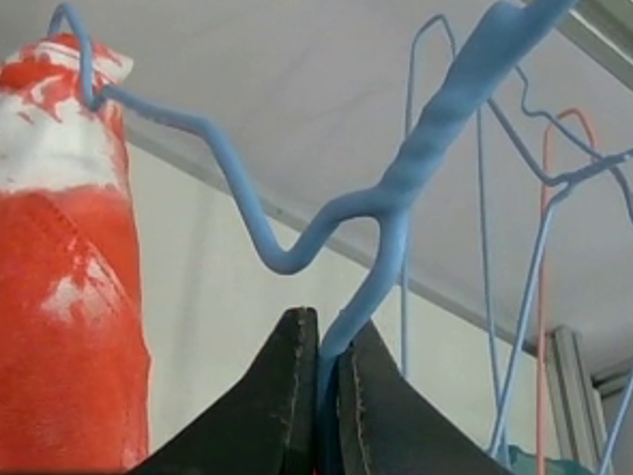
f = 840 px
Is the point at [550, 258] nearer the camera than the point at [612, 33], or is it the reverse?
the point at [612, 33]
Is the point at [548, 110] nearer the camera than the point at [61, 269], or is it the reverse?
the point at [61, 269]
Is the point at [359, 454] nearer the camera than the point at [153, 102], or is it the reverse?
the point at [359, 454]
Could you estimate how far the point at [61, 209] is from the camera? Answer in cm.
26 centimetres
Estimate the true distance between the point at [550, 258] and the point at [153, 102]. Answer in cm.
49 centimetres
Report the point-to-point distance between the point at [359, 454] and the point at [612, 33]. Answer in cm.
30 centimetres
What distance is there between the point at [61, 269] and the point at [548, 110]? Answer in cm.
63 centimetres
